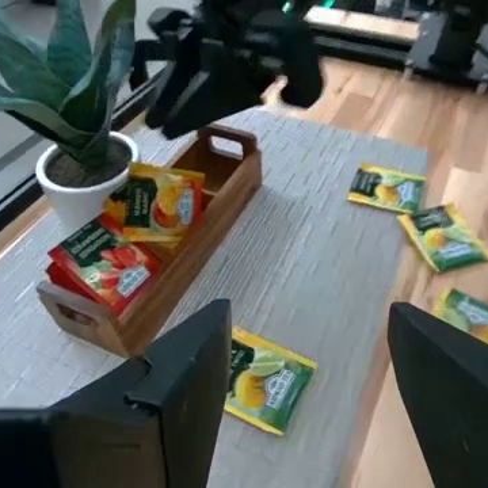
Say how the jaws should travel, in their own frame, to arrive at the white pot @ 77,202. Left: 190 mm; down: 40 mm; forward: 283 mm
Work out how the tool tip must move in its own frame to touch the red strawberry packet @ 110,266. Left: 145 mm; down: 78 mm; forward: 226 mm
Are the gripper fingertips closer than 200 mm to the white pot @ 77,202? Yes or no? No
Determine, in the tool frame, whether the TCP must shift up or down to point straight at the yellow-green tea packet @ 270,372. Down
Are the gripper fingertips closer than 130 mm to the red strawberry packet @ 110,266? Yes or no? No
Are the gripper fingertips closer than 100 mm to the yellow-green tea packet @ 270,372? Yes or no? No
